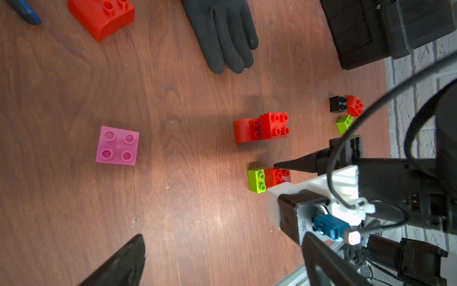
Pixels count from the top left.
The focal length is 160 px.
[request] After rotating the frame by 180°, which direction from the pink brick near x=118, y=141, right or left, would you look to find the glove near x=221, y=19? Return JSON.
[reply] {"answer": "left"}
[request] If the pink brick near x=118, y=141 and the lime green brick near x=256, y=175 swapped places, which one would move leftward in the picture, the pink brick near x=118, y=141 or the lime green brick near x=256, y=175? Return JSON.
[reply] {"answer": "the lime green brick"}
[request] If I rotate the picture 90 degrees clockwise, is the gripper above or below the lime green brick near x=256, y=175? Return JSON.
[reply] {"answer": "above"}
